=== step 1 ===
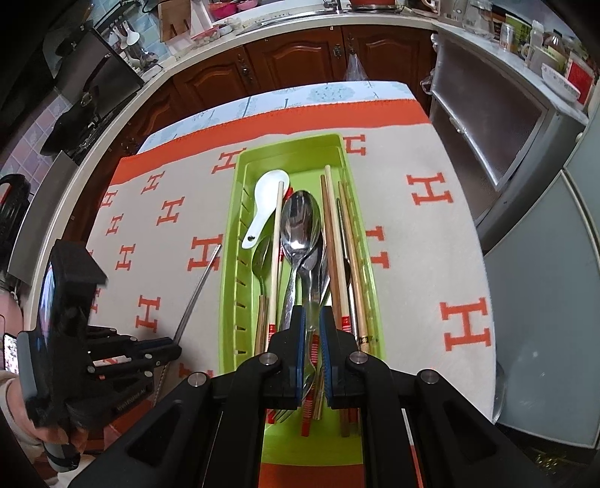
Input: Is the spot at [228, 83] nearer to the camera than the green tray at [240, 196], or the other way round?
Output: the green tray at [240, 196]
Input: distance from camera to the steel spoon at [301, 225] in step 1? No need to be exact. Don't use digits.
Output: twenty-one centimetres
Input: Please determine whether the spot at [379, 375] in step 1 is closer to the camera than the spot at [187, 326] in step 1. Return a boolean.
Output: true
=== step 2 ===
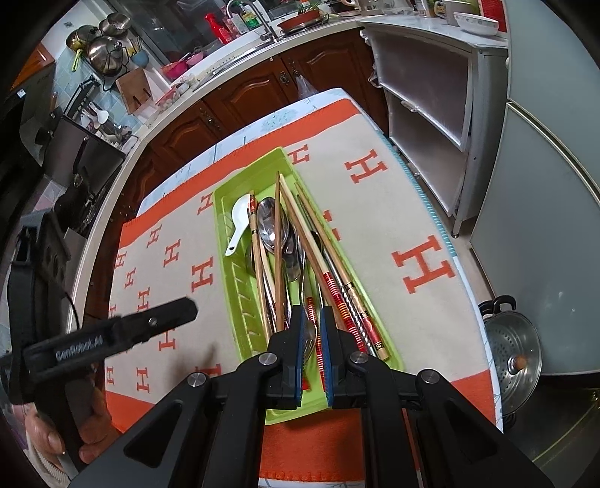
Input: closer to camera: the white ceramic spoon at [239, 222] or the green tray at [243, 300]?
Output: the green tray
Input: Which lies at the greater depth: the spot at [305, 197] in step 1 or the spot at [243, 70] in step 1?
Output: the spot at [243, 70] in step 1
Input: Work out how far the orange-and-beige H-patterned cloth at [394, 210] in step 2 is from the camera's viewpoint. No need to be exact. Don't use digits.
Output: twenty-three centimetres
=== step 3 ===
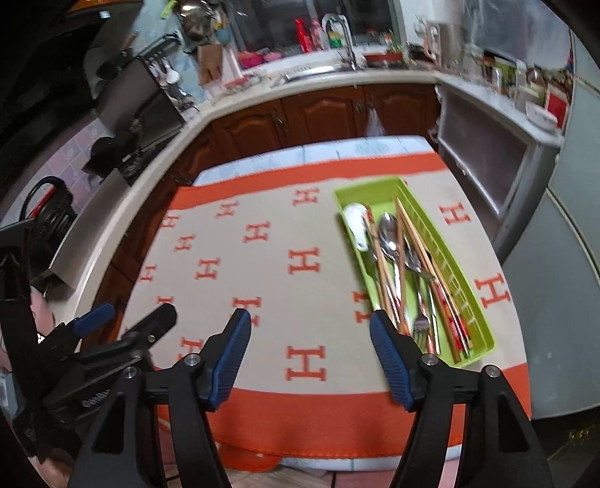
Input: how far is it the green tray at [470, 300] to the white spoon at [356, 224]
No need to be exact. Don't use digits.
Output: twenty centimetres
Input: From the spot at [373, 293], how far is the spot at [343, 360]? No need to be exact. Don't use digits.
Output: nine centimetres
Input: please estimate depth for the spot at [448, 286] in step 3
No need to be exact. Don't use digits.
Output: twenty-six centimetres
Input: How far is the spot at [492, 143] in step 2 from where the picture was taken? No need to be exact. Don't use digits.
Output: forty-one centimetres
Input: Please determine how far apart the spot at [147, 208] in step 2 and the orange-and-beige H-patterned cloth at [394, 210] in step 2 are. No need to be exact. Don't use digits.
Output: sixty-five centimetres
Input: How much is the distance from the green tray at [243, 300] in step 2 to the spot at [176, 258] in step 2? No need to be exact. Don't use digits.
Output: twenty-one centimetres
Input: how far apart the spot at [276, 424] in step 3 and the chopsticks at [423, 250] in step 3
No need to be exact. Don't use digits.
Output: twenty-nine centimetres
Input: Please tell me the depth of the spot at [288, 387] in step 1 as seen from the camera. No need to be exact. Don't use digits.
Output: seven centimetres
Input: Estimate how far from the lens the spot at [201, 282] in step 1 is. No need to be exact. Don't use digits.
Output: twenty-three centimetres
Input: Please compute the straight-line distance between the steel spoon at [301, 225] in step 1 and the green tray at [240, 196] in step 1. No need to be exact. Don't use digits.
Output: seven centimetres
